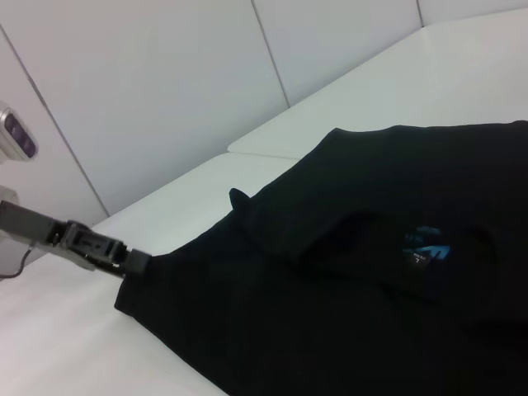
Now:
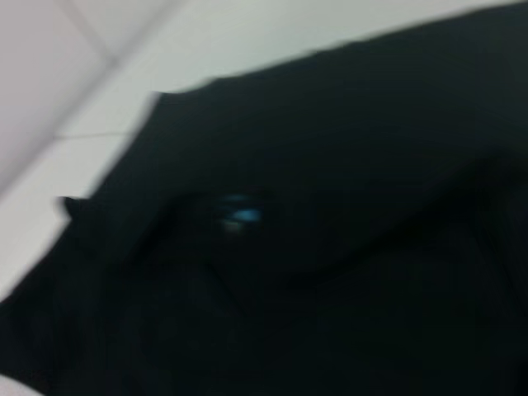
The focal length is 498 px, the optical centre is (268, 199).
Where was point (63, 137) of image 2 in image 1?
[236, 153]
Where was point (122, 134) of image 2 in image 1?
[296, 161]
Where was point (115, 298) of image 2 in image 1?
[266, 295]
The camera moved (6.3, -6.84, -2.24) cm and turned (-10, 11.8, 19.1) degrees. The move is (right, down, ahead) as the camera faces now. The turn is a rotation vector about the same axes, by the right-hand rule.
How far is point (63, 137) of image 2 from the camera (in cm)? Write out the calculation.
Same point in image 1: (236, 153)
Lens distortion: small
Corrected for the turn = (236, 153) rotated by (10, -11.8, -19.1) degrees = (100, 93)
Parallax in y = 93 − 137 = -44 px
Pixels from centre = 93 − 199 = -106 px
Depth = (focal length × move down − pixels from centre × move ahead) / parallax = (498 × (-6.84) − (-106) × (-2.24)) / (-44) = (-3406.32 − 237.44) / (-44) = -3643.76 / (-44) = 82.8 cm
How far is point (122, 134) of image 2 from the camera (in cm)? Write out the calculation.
Same point in image 1: (296, 161)
Lens distortion: small
Corrected for the turn = (296, 161) rotated by (10, -11.8, -19.1) degrees = (164, 82)
Parallax in y = 82 − 134 = -52 px
Pixels from centre = 82 − 199 = -117 px
Depth = (focal length × move down − pixels from centre × move ahead) / parallax = (498 × (-6.84) − (-117) × (-2.24)) / (-52) = (-3406.32 − 262.08) / (-52) = -3668.4 / (-52) = 70.5 cm
